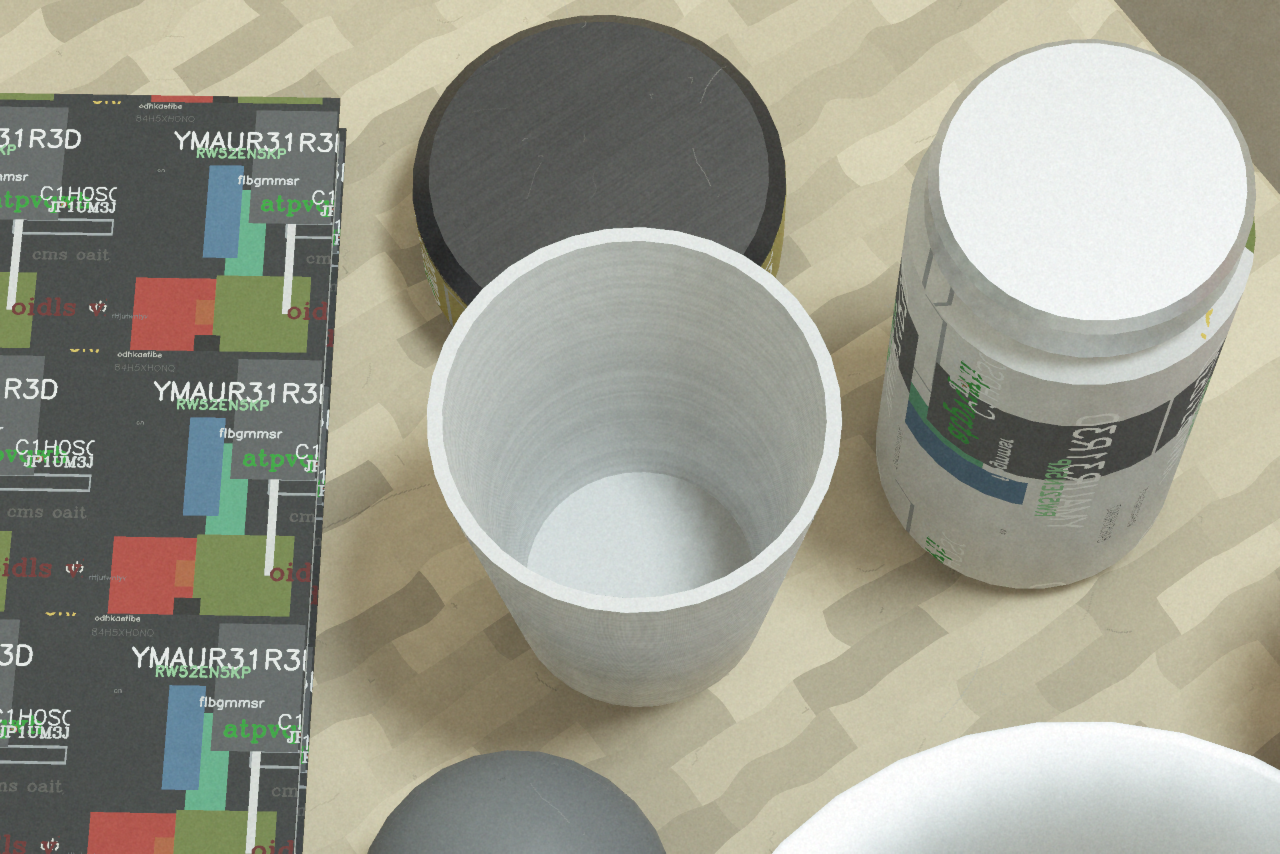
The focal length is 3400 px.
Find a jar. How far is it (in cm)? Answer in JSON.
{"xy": [1060, 309], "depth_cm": 63.3}
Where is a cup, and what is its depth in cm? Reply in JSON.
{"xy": [635, 453], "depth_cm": 76.5}
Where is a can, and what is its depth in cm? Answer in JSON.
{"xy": [592, 151], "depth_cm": 76.9}
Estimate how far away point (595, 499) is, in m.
0.771
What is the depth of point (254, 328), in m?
0.774
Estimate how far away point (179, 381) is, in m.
0.769
